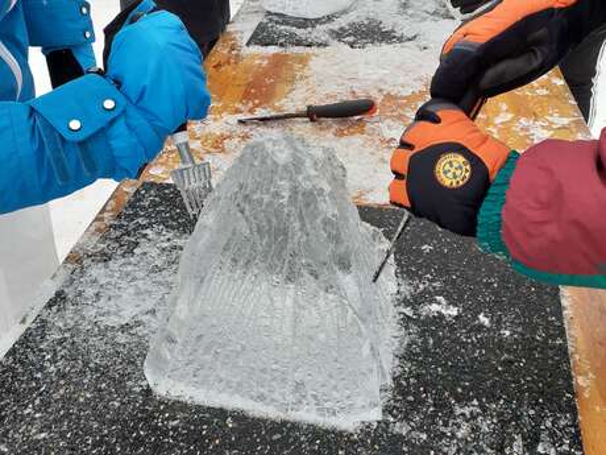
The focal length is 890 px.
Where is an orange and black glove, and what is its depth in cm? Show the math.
Pixel: (445, 168)
Edge pixels: (444, 100), (445, 228)
Apparent size = √((445 − 444)² + (228 − 100)²) = 128 px
Actual size ≈ 12.9 cm
Depth = focal length × actual size / apparent size = 890 × 12.9 / 128 = 89.7 cm
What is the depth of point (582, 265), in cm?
82.6
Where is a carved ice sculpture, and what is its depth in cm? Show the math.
Pixel: (279, 297)
Edge pixels: (274, 416), (290, 139)
Apparent size = √((290 − 274)² + (416 − 139)²) = 277 px
Actual size ≈ 28.5 cm
Depth = focal length × actual size / apparent size = 890 × 28.5 / 277 = 91.6 cm
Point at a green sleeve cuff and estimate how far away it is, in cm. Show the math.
Pixel: (495, 211)
Edge pixels: (488, 252), (513, 151)
Apparent size = √((513 − 488)² + (252 − 151)²) = 104 px
Actual size ≈ 10.2 cm
Depth = focal length × actual size / apparent size = 890 × 10.2 / 104 = 87.3 cm
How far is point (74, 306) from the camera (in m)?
0.992
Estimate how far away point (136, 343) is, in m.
0.950
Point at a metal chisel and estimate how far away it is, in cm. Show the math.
Pixel: (324, 111)
Edge pixels: (239, 121), (376, 106)
Apparent size = √((376 − 239)² + (121 − 106)²) = 138 px
Actual size ≈ 20.5 cm
Depth = focal length × actual size / apparent size = 890 × 20.5 / 138 = 132.2 cm
